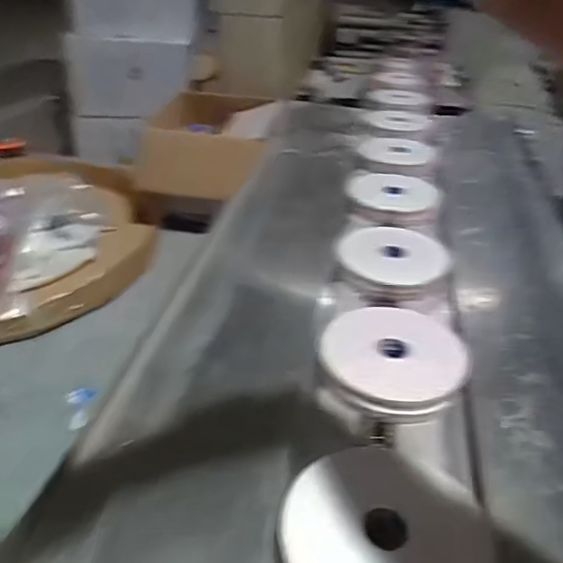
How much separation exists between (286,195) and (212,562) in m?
0.792

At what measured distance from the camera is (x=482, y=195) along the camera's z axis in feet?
3.601

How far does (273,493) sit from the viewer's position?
1.696 feet

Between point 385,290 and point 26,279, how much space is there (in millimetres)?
701

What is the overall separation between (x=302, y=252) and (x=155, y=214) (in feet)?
1.832

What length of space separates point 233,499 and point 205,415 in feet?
0.412

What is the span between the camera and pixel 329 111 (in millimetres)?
1566

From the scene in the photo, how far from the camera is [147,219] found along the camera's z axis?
57.44 inches

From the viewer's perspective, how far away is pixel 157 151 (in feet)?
3.802

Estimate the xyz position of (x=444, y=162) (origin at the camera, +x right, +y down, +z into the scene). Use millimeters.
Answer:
(371, -270, 1239)

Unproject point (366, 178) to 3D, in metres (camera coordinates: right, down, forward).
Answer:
(0.183, -0.222, 1.183)

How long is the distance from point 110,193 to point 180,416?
3.000 ft

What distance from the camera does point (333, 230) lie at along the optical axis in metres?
1.086

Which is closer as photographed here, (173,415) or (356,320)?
(173,415)

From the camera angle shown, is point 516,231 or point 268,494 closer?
point 268,494

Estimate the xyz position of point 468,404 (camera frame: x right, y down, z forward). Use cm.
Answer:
(21.8, 14.3, 63.6)

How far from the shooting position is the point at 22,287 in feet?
3.494

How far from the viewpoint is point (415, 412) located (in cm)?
62.9

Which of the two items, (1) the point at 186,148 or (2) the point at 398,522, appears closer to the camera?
(2) the point at 398,522

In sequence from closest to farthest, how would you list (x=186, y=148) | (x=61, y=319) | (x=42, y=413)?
(x=42, y=413), (x=61, y=319), (x=186, y=148)

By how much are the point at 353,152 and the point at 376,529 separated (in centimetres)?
98.4

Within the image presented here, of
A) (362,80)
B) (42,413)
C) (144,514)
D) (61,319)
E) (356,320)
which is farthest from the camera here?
(362,80)

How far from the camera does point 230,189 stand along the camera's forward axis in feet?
4.009
